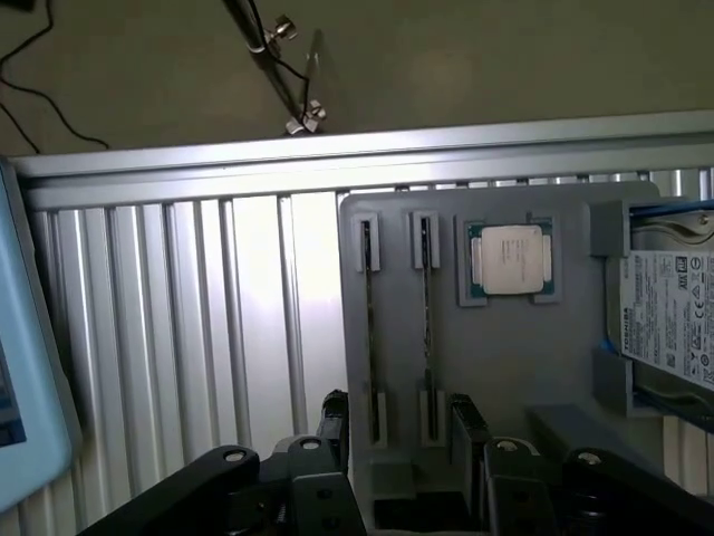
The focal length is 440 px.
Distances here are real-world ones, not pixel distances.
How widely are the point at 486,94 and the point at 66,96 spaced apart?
1.141 metres

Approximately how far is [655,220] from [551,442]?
13.7cm

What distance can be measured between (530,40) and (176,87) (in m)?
0.957

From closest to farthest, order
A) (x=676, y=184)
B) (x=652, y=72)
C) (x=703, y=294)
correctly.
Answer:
(x=703, y=294), (x=676, y=184), (x=652, y=72)

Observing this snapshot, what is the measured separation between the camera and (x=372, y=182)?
0.290m

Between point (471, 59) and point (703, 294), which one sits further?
point (471, 59)

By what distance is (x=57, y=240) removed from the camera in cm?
30.1

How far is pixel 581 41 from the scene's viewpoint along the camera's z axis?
1157 mm

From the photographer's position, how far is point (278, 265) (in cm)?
29.7

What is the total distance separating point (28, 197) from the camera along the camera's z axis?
0.969 ft

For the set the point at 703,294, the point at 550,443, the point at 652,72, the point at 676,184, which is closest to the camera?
the point at 703,294

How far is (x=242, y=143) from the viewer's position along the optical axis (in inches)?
11.48

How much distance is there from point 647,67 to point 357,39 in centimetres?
77.3

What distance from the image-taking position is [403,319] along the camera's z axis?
284mm

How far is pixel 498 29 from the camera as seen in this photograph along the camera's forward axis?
1.159 metres

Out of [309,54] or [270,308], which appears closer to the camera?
[270,308]

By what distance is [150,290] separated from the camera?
299 millimetres

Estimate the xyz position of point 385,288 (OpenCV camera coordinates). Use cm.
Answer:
(1.9, 1.0, 28.3)

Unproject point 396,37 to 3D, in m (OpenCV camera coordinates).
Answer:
(0.107, -0.624, 1.156)

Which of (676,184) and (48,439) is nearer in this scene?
(48,439)

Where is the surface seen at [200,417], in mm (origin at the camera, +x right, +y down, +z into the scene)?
(-108, 99, 301)

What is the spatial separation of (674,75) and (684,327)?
128.6 centimetres

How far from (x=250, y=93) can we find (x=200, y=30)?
21.9cm
